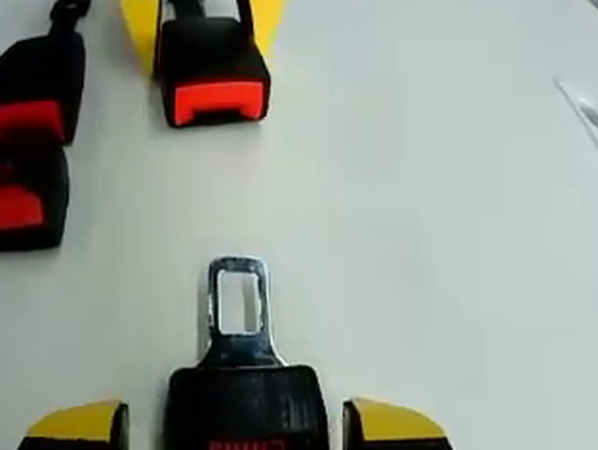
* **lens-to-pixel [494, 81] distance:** 30.2 centimetres
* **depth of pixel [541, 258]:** 21.9 centimetres
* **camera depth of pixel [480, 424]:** 15.4 centimetres
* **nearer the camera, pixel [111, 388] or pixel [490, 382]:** pixel [111, 388]
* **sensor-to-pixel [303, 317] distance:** 16.0 centimetres
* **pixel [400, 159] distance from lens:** 22.6 centimetres
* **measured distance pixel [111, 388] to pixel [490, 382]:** 16.5 centimetres
